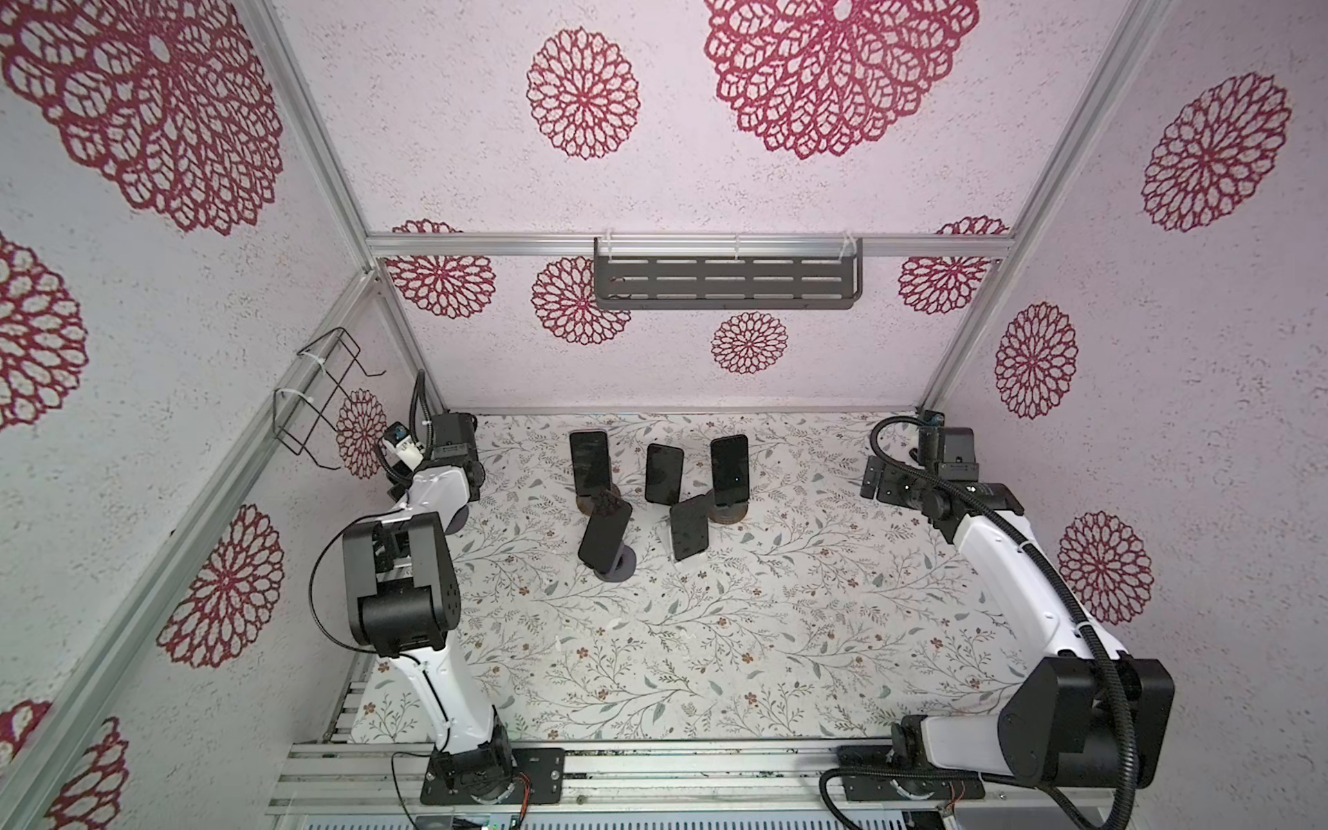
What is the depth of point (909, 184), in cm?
88.7
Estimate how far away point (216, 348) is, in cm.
64.8
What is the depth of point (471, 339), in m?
1.123
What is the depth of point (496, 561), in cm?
98.7
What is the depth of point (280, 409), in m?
0.724
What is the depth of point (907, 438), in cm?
118.8
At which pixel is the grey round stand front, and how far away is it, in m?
(624, 563), 0.984 m
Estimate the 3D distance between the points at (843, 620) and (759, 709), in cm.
22.1
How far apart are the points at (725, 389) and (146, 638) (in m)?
1.057
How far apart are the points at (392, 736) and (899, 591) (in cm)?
88.3
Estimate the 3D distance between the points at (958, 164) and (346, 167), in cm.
102.5
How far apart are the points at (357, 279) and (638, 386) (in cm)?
59.9
